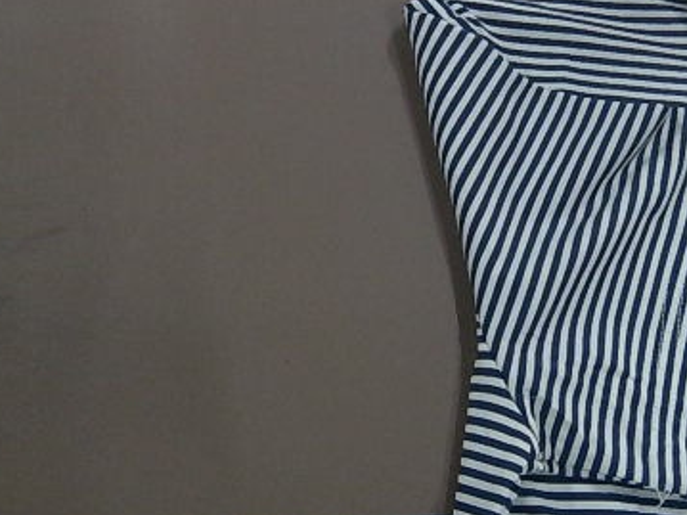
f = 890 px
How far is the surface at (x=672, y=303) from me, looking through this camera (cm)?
35.4 cm

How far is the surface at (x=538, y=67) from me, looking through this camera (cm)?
39.1 cm

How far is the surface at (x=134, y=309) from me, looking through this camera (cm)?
34.9 cm

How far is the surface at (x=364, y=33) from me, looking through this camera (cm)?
39.6 cm

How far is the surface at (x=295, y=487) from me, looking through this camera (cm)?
32.7 cm

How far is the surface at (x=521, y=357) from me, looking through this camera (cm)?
34.2 cm

